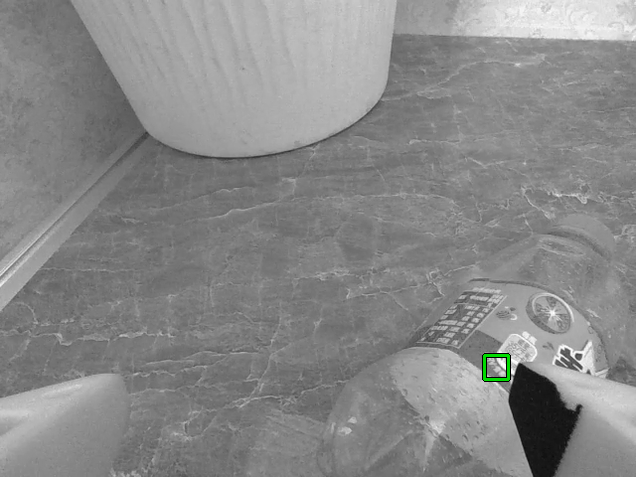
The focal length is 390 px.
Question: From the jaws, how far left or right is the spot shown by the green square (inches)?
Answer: right: 2.0 in

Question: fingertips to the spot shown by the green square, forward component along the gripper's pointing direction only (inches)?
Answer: about 0.6 in

